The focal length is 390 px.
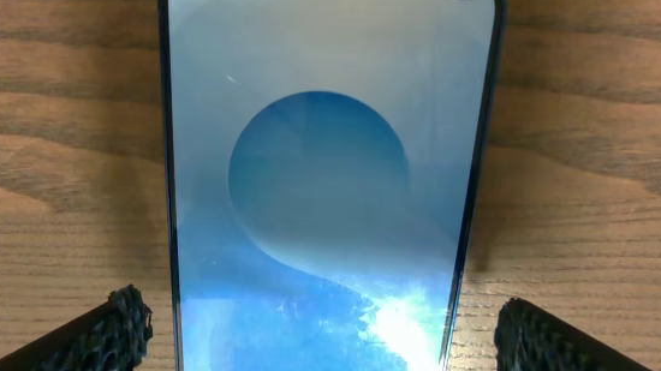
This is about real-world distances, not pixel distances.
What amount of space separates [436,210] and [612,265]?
0.05m

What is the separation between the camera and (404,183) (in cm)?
9.4

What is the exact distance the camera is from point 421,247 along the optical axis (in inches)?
3.86

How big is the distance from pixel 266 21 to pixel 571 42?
71mm

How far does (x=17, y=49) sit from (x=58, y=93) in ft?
0.04

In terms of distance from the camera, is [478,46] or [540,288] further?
[540,288]

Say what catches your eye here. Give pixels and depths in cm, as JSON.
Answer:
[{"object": "phone", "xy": [331, 184], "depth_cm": 9.4}]

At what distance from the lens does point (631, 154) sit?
9.9 cm

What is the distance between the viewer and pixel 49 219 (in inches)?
4.18

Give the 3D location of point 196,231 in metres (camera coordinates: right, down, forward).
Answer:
(-0.034, 0.011, 0.097)

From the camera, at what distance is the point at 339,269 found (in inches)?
3.92

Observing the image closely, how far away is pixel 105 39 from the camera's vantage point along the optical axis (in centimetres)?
9.3

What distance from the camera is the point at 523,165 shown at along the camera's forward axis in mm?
100

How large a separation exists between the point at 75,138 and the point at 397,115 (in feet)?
0.27

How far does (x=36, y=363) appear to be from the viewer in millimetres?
63

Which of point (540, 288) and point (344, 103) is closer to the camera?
point (344, 103)

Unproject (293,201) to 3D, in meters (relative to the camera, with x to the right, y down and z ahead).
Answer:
(-0.009, 0.004, 0.095)
